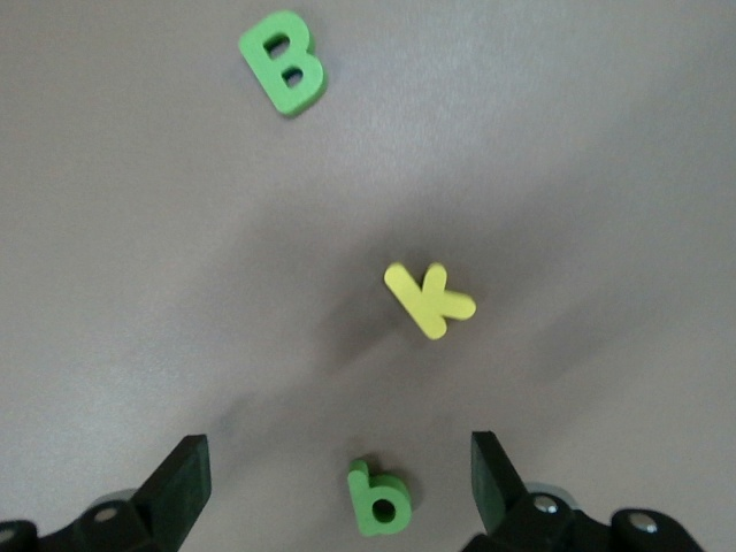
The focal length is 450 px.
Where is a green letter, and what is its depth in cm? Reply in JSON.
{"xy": [282, 28], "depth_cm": 15.6}
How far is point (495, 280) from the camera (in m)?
0.174
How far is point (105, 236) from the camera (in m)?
0.182
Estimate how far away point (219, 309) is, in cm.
18.5
